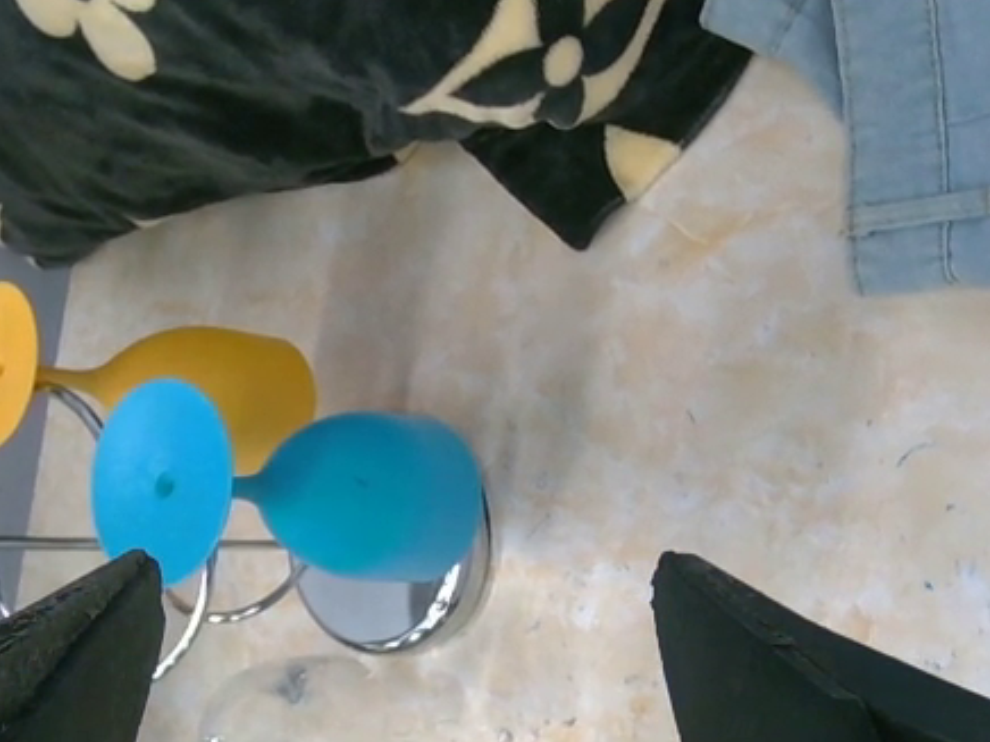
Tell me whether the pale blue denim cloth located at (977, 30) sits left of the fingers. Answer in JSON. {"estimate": false}
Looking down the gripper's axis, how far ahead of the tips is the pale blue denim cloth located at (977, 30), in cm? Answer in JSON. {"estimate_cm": 28.7}
